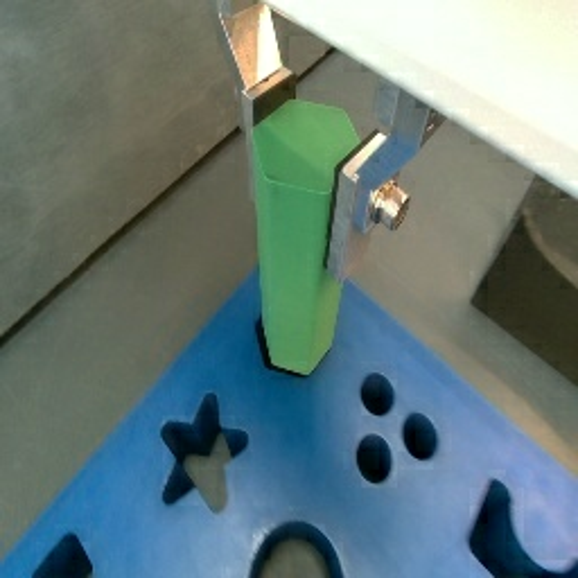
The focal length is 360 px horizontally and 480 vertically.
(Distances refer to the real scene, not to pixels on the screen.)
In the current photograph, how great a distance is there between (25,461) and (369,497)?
0.215 m

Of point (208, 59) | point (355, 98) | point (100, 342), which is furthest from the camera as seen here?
point (355, 98)

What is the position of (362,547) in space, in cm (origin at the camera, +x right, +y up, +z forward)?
(3.7, -8.8, 16.1)

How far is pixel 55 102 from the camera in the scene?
267 millimetres

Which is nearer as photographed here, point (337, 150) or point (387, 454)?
point (337, 150)

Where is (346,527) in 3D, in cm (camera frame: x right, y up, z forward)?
(3.0, -8.3, 16.5)

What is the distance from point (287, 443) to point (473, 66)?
0.150m

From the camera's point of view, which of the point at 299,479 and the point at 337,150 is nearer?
the point at 337,150

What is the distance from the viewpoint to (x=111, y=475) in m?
0.176

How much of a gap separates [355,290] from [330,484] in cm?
9.0

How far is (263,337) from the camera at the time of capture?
0.701 ft

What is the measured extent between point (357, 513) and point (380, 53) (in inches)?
5.89

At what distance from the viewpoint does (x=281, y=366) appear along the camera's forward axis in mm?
200

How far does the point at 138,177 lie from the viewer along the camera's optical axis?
31.1 centimetres

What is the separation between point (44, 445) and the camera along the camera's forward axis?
0.756 ft

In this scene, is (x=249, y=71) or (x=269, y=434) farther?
(x=269, y=434)

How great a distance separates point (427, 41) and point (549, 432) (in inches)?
9.63

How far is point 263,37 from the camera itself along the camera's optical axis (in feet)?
0.430

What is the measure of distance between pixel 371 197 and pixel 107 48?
274 mm

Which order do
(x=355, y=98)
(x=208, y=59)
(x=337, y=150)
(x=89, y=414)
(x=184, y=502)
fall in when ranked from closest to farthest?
1. (x=337, y=150)
2. (x=184, y=502)
3. (x=89, y=414)
4. (x=208, y=59)
5. (x=355, y=98)

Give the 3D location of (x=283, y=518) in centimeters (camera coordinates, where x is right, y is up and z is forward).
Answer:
(0.1, -8.1, 16.7)

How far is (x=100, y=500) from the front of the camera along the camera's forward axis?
0.171 meters

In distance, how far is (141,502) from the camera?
0.170 m
